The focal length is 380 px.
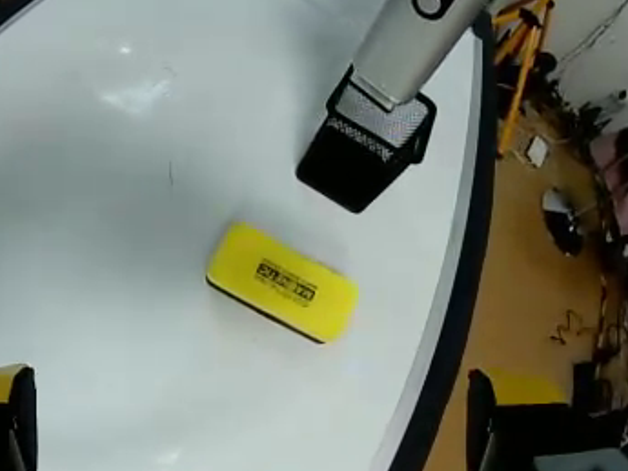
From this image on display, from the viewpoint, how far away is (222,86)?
1.168 feet

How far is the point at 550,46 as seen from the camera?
6.402ft

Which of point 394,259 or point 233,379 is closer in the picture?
point 233,379

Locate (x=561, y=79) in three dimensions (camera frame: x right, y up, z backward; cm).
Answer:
(175.6, 100.6, -208.1)

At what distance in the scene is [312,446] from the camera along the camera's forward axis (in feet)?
0.86

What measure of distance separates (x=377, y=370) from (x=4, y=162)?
0.37 metres

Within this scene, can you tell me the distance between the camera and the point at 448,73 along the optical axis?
1.615 ft

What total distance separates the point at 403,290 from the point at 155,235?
21.6 centimetres

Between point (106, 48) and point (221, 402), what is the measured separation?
14.40 inches

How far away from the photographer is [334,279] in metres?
0.29

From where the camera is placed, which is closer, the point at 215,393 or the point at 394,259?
the point at 215,393

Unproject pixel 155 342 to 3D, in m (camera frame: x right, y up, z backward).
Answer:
(-0.112, -0.080, -0.254)

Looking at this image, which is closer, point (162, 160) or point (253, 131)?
point (162, 160)

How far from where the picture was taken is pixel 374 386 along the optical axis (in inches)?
11.62

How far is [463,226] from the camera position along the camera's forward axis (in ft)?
1.27

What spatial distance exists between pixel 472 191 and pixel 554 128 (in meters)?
2.24

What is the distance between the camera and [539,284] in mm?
1511

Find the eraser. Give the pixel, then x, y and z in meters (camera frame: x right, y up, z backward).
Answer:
[284,280], at (-0.021, -0.033, -0.278)
